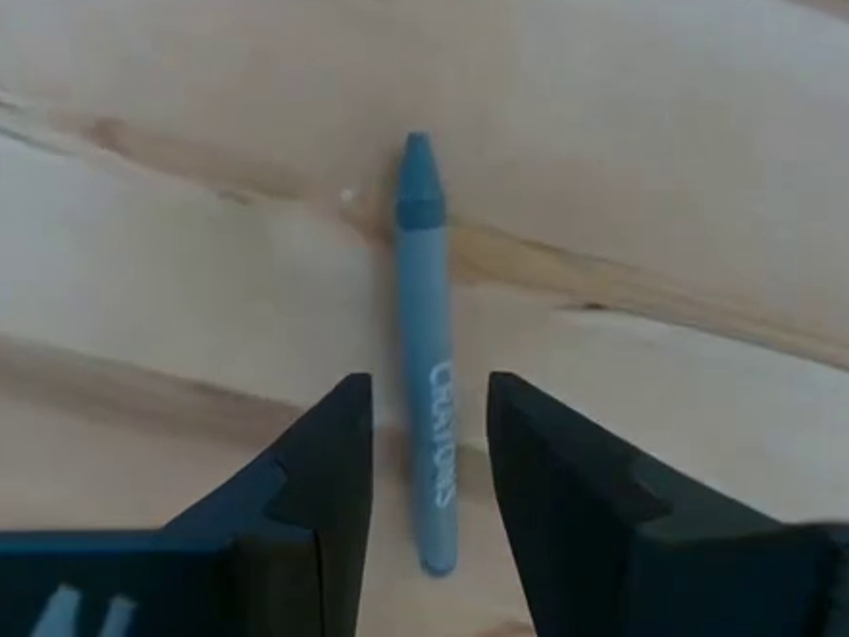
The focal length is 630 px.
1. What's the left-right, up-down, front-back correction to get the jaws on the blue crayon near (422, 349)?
left: 0.3 cm; up: 0.9 cm; forward: 0.1 cm
